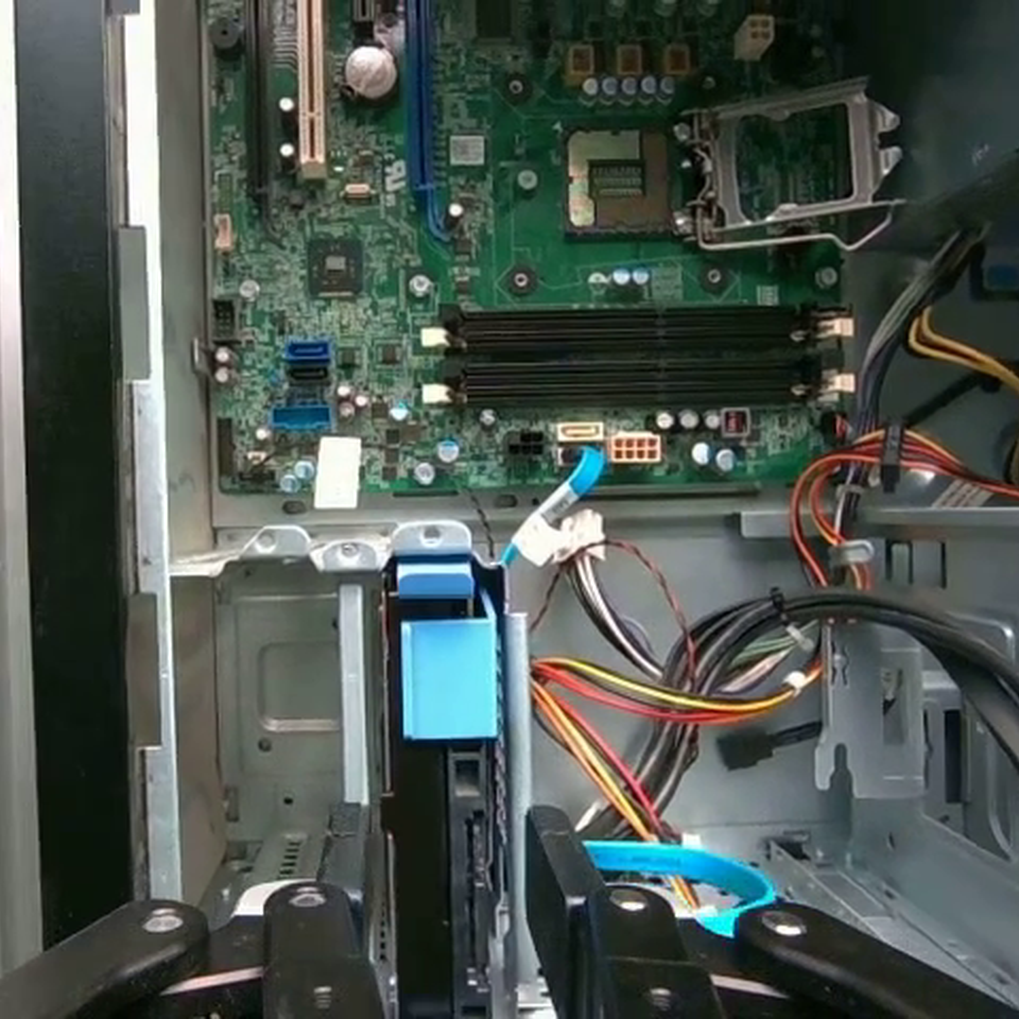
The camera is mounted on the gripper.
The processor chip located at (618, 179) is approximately 4 centimeters in width.
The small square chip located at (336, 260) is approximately 2 centimeters in width.
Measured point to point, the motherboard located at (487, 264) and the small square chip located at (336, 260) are 6 centimeters apart.
